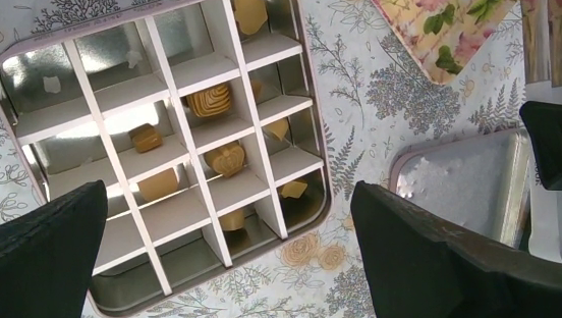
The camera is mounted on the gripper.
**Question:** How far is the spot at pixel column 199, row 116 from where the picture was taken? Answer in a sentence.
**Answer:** The spot at pixel column 199, row 116 has a depth from the camera of 11.4 inches.

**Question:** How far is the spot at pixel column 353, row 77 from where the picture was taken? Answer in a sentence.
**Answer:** The spot at pixel column 353, row 77 has a depth from the camera of 14.7 inches.

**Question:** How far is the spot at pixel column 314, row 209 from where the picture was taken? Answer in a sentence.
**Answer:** The spot at pixel column 314, row 209 has a depth from the camera of 13.4 inches.

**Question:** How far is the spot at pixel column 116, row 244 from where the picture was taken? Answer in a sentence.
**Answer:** The spot at pixel column 116, row 244 has a depth from the camera of 10.8 inches.

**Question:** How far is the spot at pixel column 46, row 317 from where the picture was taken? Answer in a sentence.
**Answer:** The spot at pixel column 46, row 317 has a depth from the camera of 3.9 inches.

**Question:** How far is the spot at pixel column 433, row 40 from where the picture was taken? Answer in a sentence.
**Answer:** The spot at pixel column 433, row 40 has a depth from the camera of 15.7 inches.

